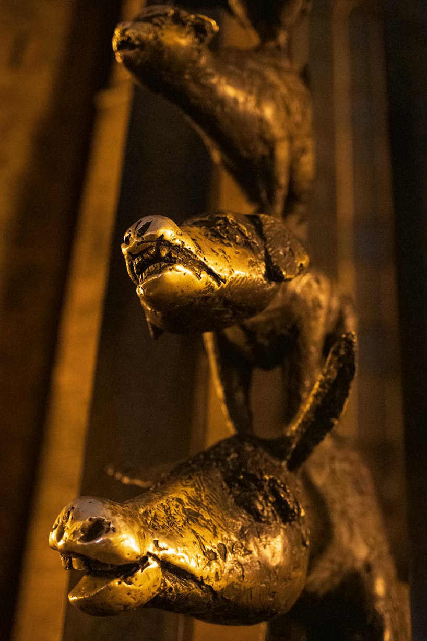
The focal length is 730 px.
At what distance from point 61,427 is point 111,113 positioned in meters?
0.70

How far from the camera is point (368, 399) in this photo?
4.20 ft

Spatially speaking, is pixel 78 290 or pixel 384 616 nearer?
pixel 384 616

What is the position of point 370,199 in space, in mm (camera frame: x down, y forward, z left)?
(-240, 1468, -313)

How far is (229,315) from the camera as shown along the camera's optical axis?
1.87 feet

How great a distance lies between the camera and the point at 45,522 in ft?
4.01

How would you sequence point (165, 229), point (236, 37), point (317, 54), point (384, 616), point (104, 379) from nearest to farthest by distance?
1. point (165, 229)
2. point (384, 616)
3. point (104, 379)
4. point (236, 37)
5. point (317, 54)

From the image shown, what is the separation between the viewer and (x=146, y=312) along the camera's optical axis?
583 millimetres

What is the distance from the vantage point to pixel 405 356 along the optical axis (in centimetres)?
73

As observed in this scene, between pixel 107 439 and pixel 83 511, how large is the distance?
20.4 inches

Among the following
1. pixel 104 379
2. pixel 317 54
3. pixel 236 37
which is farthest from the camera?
pixel 317 54

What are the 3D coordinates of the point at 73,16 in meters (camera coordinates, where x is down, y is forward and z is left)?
(-0.67, 1.64, 0.31)

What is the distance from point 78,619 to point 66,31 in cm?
126

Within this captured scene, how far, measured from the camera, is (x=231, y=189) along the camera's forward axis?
120 cm

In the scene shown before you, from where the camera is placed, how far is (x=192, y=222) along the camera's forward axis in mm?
562

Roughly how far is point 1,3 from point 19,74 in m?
0.19

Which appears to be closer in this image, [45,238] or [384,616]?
[384,616]

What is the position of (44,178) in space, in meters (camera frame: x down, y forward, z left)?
(-0.29, 1.49, 0.34)

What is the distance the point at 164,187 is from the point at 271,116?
0.38 m

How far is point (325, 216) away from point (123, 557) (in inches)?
44.2

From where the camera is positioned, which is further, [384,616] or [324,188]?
[324,188]

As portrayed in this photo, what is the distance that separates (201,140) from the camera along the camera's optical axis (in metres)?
1.14

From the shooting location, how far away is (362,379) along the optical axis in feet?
4.26
